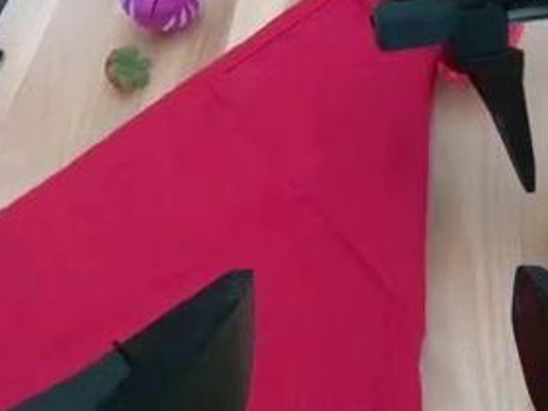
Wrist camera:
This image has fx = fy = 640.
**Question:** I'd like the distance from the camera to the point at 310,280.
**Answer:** 329 millimeters

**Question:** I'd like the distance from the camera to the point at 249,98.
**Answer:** 397 millimeters

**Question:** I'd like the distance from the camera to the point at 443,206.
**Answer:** 339 millimeters

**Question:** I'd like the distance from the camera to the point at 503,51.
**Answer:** 255 millimeters

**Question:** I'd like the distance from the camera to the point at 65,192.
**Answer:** 387 millimeters

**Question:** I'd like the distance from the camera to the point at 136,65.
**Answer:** 416 millimeters

